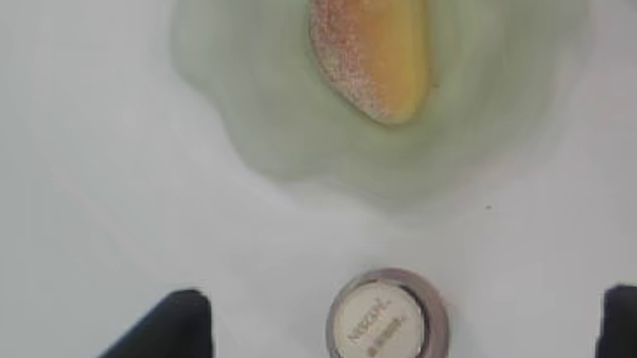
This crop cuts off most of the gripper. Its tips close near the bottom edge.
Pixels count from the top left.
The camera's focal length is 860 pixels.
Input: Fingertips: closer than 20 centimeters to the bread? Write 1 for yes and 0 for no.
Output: 0
